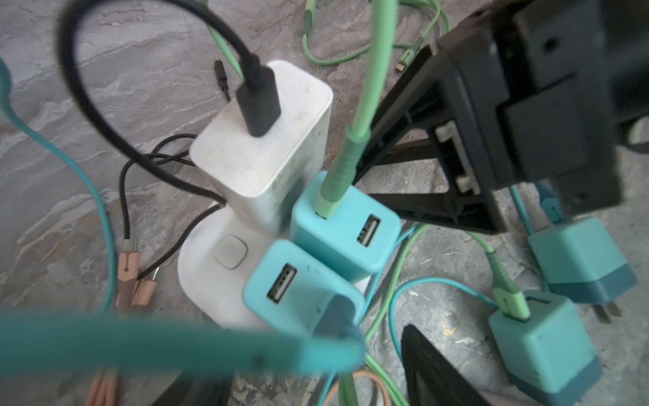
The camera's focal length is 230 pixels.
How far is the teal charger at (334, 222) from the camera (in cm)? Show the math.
Physical size ≈ 3.9 cm
Opposite edges: (298, 199), (388, 258)
Size in the image = √((388 − 298)² + (258 − 199)²) = 108 px
Distance = focal length × physical size / size in the image = 230 × 3.9 / 108 = 8.3 cm
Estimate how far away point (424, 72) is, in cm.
7.7
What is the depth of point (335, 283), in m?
0.08
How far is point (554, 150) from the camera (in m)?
0.07
